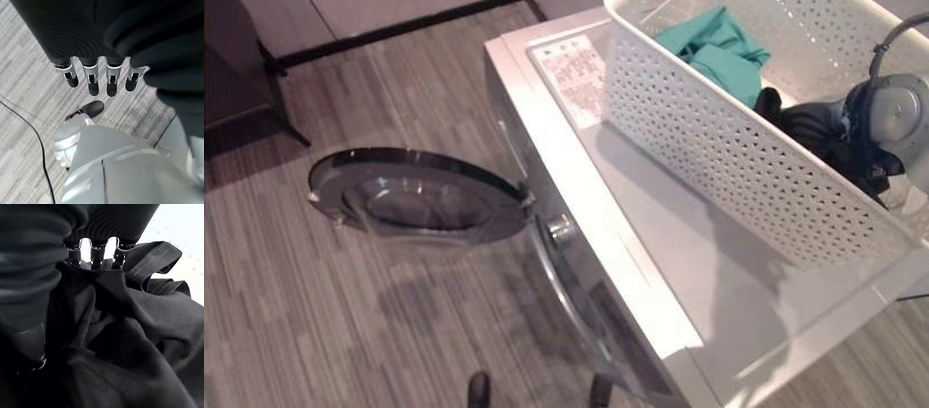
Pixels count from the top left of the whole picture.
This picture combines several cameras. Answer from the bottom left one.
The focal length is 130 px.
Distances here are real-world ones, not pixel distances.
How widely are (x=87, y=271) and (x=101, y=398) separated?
8.1 centimetres

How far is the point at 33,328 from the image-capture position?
63 mm

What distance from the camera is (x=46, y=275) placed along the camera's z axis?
5.7 centimetres

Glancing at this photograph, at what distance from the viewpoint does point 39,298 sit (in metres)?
0.06

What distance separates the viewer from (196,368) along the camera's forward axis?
0.11m

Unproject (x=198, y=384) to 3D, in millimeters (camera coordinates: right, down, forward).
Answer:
(75, 61, 112)

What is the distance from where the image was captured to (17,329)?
59 mm

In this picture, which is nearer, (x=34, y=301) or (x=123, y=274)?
(x=34, y=301)

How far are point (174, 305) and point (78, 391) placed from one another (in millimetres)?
102

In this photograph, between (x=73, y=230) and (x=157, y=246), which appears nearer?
(x=73, y=230)

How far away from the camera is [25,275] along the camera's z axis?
5.0cm

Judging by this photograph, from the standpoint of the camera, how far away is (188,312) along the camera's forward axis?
12.6 cm

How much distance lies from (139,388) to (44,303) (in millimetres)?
67

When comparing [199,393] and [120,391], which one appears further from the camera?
[199,393]

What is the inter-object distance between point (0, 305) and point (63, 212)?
4.3 centimetres

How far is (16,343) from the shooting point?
6.2 cm

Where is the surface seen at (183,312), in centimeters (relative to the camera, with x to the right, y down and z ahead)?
(6.8, 0.6, 12.4)

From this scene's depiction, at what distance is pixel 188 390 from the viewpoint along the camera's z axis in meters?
0.11

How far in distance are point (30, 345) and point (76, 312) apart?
0.04m

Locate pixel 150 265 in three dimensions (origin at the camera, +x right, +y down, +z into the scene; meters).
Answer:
(0.045, -0.038, 0.136)
